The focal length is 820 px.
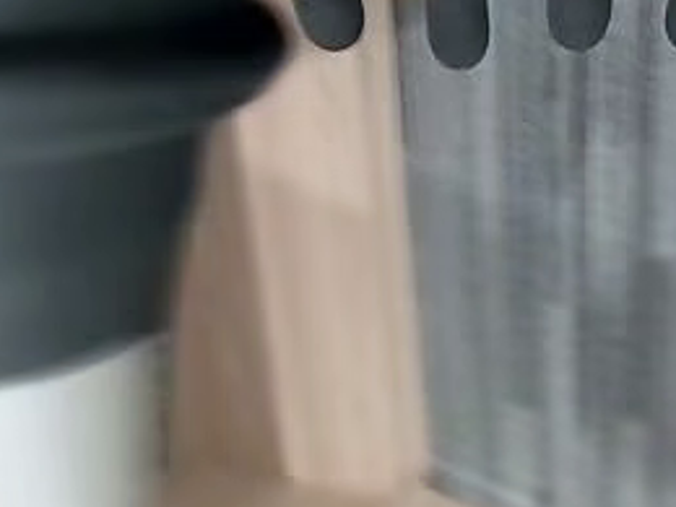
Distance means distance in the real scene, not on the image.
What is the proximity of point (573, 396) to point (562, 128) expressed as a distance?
23.1 centimetres

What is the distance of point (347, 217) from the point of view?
0.64 meters

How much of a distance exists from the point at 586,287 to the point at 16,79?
24.91 inches

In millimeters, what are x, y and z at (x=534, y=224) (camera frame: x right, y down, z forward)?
(160, -24, 652)

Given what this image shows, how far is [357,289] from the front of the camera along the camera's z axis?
0.66 meters

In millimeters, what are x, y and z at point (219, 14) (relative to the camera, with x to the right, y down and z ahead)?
(-9, -19, 67)

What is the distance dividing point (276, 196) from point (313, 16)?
50.2 centimetres

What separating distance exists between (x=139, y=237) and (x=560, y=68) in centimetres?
57.3

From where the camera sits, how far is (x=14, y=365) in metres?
0.08

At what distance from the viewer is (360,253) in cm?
64.5

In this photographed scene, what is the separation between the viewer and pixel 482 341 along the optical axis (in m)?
0.70

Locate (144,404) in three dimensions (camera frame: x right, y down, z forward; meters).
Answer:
(-0.023, 0.018, 0.100)

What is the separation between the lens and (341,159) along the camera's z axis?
627 millimetres

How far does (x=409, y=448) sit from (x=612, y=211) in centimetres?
26.6

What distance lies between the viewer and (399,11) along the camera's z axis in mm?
626

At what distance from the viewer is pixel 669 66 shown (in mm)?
564

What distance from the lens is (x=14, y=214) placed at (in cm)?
6.9
